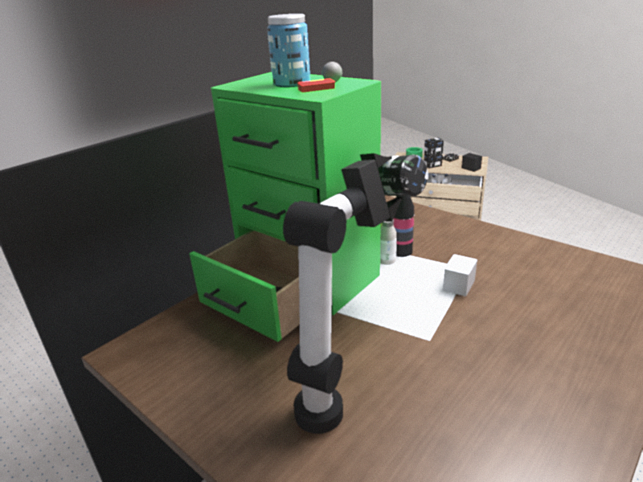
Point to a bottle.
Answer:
(387,243)

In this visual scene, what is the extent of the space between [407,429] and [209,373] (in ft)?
1.327

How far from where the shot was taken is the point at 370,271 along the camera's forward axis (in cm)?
121.4

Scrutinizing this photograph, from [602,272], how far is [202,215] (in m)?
1.107

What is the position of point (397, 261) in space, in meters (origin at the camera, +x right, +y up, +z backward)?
(0.206, -0.056, -1.316)

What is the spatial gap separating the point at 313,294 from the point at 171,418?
1.266 ft

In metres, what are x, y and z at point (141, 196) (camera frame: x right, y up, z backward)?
(-0.482, 0.119, -1.297)

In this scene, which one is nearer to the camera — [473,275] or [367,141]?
[367,141]

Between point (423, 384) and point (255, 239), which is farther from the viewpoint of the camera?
point (255, 239)

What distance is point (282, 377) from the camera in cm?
96.1

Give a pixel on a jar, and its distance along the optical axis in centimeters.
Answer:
(288, 50), 97.7 centimeters

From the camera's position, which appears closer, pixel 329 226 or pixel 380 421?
pixel 329 226

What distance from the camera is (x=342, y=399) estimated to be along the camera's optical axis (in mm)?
902

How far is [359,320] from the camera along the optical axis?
3.616ft

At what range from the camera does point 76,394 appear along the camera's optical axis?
1.320 metres

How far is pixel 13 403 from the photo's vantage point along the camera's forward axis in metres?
2.219

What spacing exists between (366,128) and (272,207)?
0.885 feet

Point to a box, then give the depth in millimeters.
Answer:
[459,275], 1143 millimeters

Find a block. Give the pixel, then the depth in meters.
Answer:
(316, 85), 0.967 meters

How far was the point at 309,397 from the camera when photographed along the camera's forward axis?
822mm

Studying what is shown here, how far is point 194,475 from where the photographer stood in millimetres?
1783
